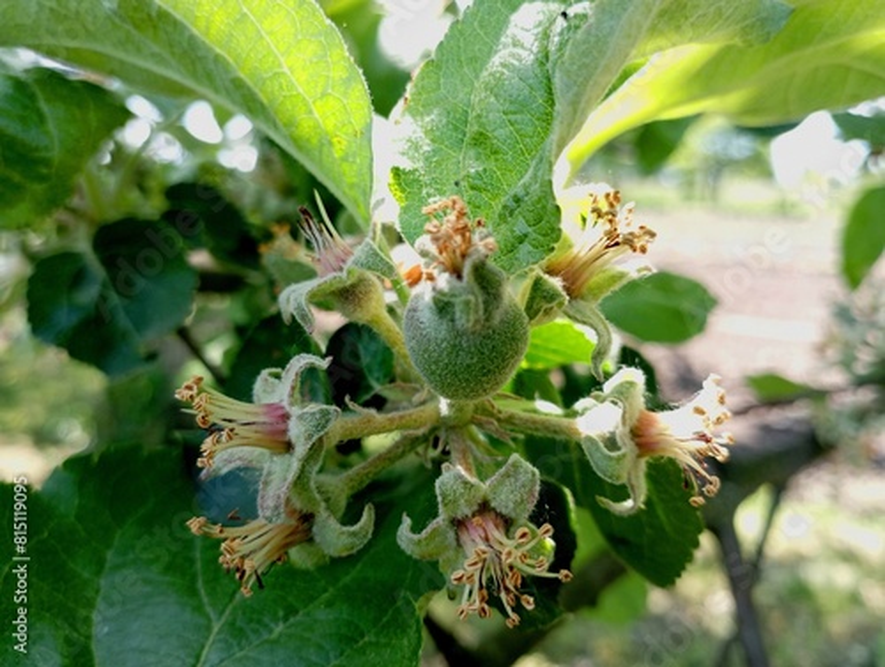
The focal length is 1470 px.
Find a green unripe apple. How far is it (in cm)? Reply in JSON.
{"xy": [466, 331], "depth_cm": 14.9}
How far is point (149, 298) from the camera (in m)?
0.217
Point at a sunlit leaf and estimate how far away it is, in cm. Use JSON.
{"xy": [556, 345], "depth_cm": 18.2}
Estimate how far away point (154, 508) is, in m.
0.184
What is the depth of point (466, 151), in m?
0.156
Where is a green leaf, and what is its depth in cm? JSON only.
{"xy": [641, 529], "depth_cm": 19.4}
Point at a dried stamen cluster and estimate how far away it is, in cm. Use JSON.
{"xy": [253, 545], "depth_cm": 16.2}
